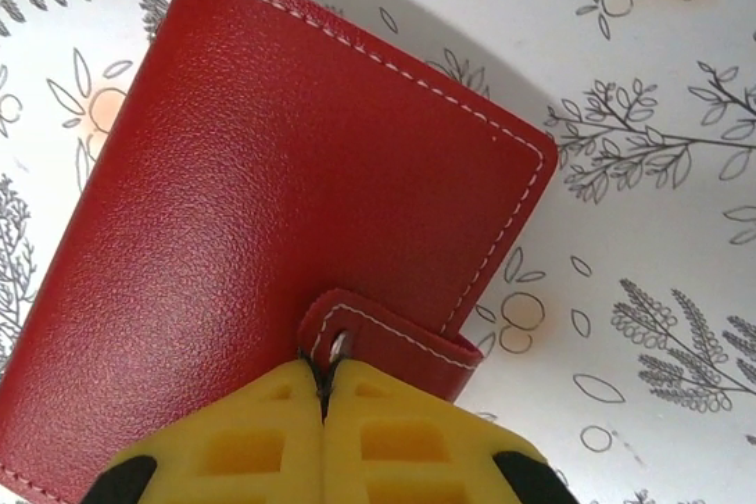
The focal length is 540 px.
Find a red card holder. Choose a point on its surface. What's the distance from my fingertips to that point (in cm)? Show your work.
Where the fingertips would meet: at (323, 390), depth: about 9.3 cm
Red card holder: at (298, 188), depth: about 9.6 cm
Ahead = object depth - fingertip depth = 9.6 - 9.3 = 0.3 cm
Right of the fingertips: about -0.4 cm
Down from the fingertips: about -3.5 cm
Straight-line distance = sqrt(ahead^2 + right^2 + down^2) = sqrt(0.3^2 + (-0.4)^2 + (-3.5)^2) = 3.5 cm
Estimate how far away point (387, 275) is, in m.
0.097
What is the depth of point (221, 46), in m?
0.095
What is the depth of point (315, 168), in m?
0.095
